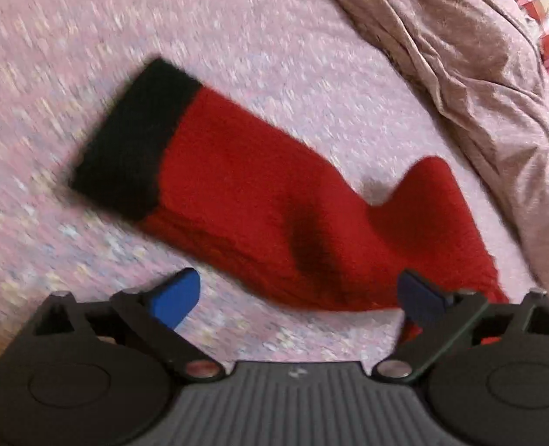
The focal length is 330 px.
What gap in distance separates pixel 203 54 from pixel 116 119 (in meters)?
0.115

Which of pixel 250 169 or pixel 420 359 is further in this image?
pixel 250 169

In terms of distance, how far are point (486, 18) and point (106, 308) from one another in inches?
23.87

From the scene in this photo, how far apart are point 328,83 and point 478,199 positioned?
37.3 centimetres

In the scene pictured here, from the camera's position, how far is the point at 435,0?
38.4 centimetres

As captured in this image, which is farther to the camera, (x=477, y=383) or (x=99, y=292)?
(x=99, y=292)

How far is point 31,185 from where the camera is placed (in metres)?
0.126

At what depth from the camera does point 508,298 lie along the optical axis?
458mm

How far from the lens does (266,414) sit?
5.1 centimetres

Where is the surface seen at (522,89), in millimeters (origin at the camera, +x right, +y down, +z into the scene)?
(457, -239, 437)

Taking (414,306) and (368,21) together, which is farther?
(368,21)

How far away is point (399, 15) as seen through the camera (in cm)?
40.6

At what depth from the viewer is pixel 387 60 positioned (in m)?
0.457

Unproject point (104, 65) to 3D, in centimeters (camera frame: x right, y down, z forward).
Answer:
(-11.0, -9.6, 16.9)

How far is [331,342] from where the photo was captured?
0.209m

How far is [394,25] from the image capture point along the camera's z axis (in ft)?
1.366

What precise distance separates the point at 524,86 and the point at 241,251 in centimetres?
61.3
